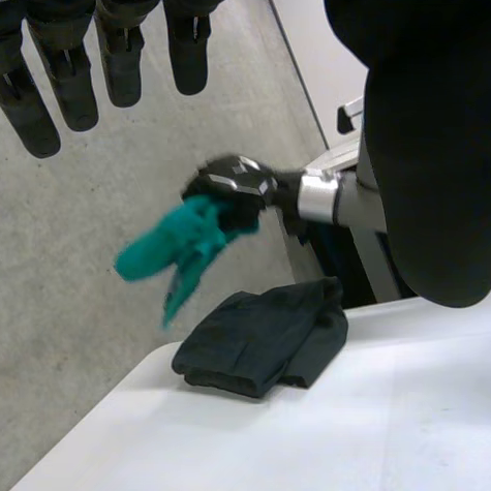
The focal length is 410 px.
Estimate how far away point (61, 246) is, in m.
0.808
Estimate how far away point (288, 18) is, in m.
2.362
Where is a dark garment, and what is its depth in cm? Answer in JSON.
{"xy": [279, 335], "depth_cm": 57.0}
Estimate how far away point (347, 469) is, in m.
0.378
